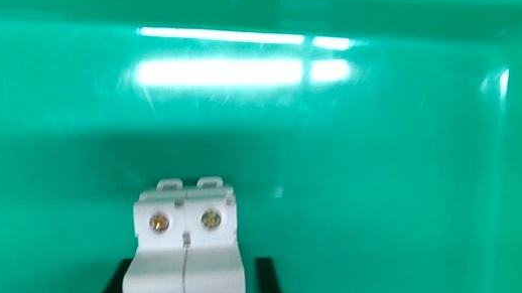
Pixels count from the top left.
Q: closest to fingertips? the circuit breaker located at (186, 281) / the green tray located at (220, 3)
Answer in a sentence.
A: Checking the circuit breaker located at (186, 281) against the green tray located at (220, 3), the one nearer my gripper is the circuit breaker.
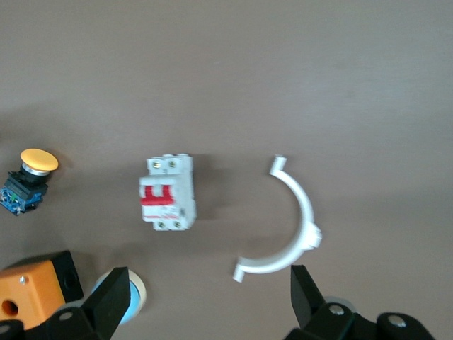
Q: closest to fingertips? the small white curved clip located at (308, 235) / the orange-capped button located at (28, 177)
Answer in a sentence.
A: Checking the small white curved clip located at (308, 235) against the orange-capped button located at (28, 177), the one nearer my gripper is the small white curved clip.
